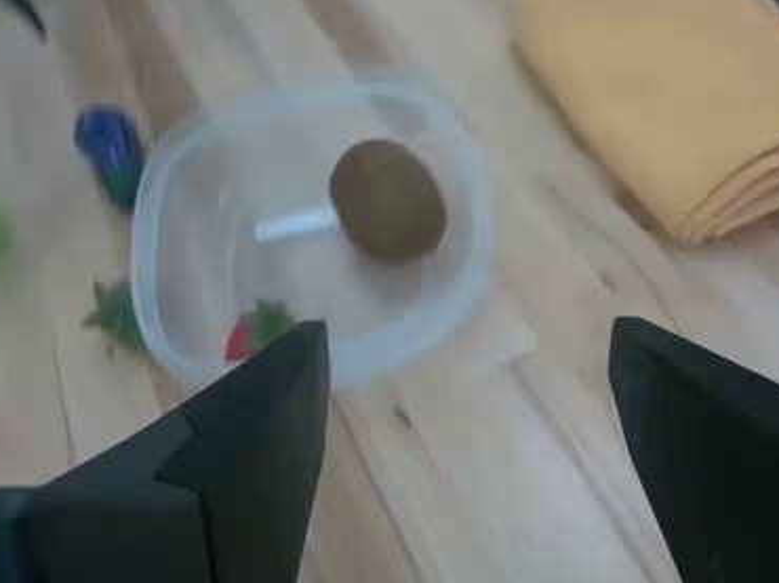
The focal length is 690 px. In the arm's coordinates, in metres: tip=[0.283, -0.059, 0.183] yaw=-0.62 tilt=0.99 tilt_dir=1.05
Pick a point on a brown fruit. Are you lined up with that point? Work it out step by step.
Brown fruit: pixel (384, 188)
Spot straight below the gripper: (505, 568)
Offset right in the image ≈ -0.044 m
Offset up in the image ≈ 0.154 m
Image right, in the arm's axes = (cos(yaw), sin(yaw)) = (cos(-0.62), sin(-0.62)) = (0.814, -0.581)
Image up, in the arm's axes = (-sin(yaw), cos(yaw)) = (0.581, 0.814)
Move = offset right · image right + offset up · image up = -0.044 · (0.814, -0.581) + 0.154 · (0.581, 0.814) = (0.054, 0.151) m
New position = tip + move = (0.283, -0.059) + (0.054, 0.151) = (0.337, 0.092) m
Distance to move = √(0.054² + 0.151²) = 0.160 m
Lined up (within 0.02 m)? 0.160 ≥ 0.02, so no
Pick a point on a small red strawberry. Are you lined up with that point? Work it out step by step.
Small red strawberry: pixel (266, 318)
Spot straight below the gripper: (505, 568)
Offset right in the image ≈ -0.106 m
Offset up in the image ≈ 0.109 m
Image right, in the arm's axes = (cos(yaw), sin(yaw)) = (cos(-0.62), sin(-0.62)) = (0.814, -0.581)
Image up, in the arm's axes = (-sin(yaw), cos(yaw)) = (0.581, 0.814)
Move = offset right · image right + offset up · image up = -0.106 · (0.814, -0.581) + 0.109 · (0.581, 0.814) = (-0.023, 0.150) m
New position = tip + move = (0.283, -0.059) + (-0.023, 0.150) = (0.260, 0.091) m
Distance to move = √((-0.023)² + 0.150²) = 0.152 m
Lined up (within 0.02 m)? 0.152 ≥ 0.02, so no
